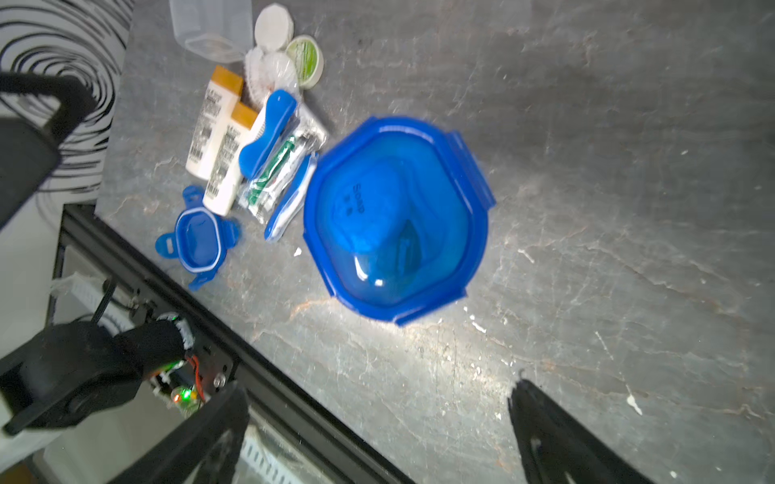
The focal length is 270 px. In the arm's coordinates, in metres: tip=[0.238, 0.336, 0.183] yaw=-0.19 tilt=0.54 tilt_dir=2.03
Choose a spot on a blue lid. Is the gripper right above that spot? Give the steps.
Blue lid: pixel (399, 195)
Going straight down, the gripper lands at: (443, 290)
Offset right in the picture: about -0.002 m
Offset up in the picture: about 0.068 m
Picture right, in the arm's axes = (cos(yaw), sin(yaw)) = (cos(-0.19), sin(-0.19)) = (0.982, -0.189)
Picture up, in the arm's axes = (-sin(yaw), cos(yaw)) = (0.189, 0.982)
Move = offset right * picture right + offset up * picture up = -0.002 * (0.982, -0.189) + 0.068 * (0.189, 0.982) = (0.011, 0.067) m
New position = tip + move = (0.238, 0.336) + (0.011, 0.067) = (0.249, 0.403) m
Distance to move = sqrt(0.011^2 + 0.067^2) = 0.068 m
Lined up (within 0.02 m)? 0.068 >= 0.02, so no
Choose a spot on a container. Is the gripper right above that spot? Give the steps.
Container: pixel (211, 24)
Going straight down, the gripper lands at: (443, 290)
Offset right in the picture: about -0.221 m
Offset up in the picture: about 0.242 m
Picture right, in the arm's axes = (cos(yaw), sin(yaw)) = (cos(-0.19), sin(-0.19)) = (0.982, -0.189)
Picture up, in the arm's axes = (-sin(yaw), cos(yaw)) = (0.189, 0.982)
Move = offset right * picture right + offset up * picture up = -0.221 * (0.982, -0.189) + 0.242 * (0.189, 0.982) = (-0.171, 0.279) m
New position = tip + move = (0.238, 0.336) + (-0.171, 0.279) = (0.067, 0.615) m
Distance to move = sqrt((-0.171)^2 + 0.279^2) = 0.327 m
Lined up (within 0.02 m)? 0.327 >= 0.02, so no
